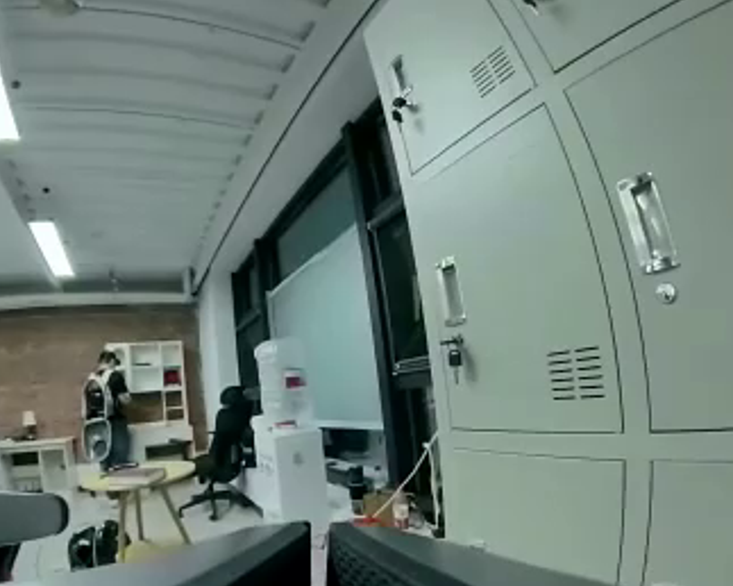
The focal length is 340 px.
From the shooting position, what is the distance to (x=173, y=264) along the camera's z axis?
13.320ft

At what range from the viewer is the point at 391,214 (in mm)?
1741

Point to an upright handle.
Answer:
(645, 225)

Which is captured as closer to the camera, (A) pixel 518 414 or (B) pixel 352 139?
(A) pixel 518 414

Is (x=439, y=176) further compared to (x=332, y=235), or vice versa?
(x=332, y=235)

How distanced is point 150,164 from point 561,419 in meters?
3.002

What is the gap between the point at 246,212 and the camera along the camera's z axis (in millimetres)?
2938

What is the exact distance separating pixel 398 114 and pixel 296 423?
4.869ft

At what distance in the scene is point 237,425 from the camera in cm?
265.4

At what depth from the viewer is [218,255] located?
362.4 cm

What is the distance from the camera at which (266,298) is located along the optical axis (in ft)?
10.681

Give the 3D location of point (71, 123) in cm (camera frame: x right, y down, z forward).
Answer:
(-186.2, -121.2, 171.6)

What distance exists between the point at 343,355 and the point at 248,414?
4.068 feet

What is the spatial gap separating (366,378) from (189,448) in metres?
3.097

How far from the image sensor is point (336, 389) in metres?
2.217

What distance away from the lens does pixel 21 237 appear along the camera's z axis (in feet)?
7.936

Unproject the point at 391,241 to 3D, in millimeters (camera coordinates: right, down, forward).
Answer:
(136, -277, 1886)

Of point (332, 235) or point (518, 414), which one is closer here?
point (518, 414)
